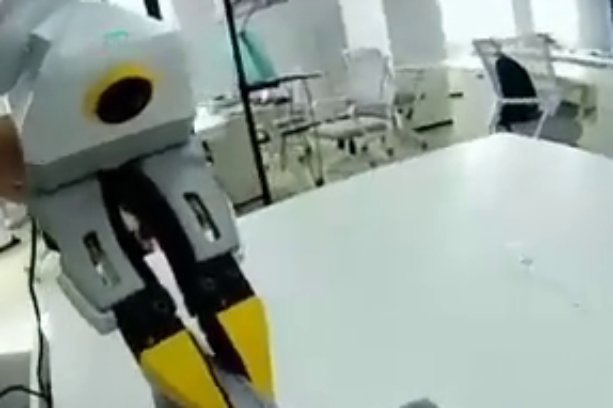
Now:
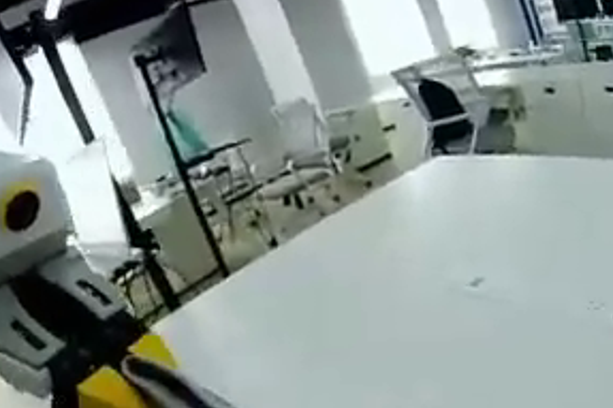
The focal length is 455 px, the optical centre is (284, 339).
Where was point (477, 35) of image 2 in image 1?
[561, 26]
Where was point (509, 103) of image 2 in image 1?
[581, 100]
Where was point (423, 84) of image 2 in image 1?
[501, 60]
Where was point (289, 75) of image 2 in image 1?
[367, 22]
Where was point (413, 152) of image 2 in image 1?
[476, 124]
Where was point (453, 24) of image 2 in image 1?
[540, 10]
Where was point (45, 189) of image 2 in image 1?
moved
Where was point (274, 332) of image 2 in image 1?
[319, 264]
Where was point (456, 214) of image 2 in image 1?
[516, 192]
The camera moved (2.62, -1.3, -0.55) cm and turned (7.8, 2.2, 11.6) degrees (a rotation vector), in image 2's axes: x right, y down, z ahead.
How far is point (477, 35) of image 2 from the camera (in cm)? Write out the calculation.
In image 1: (561, 26)
Lens distortion: too large to triangulate
Depth by eye: about 524.1 cm
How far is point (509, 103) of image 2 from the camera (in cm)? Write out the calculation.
In image 1: (581, 100)
Lens distortion: too large to triangulate
Depth by eye: about 240.4 cm
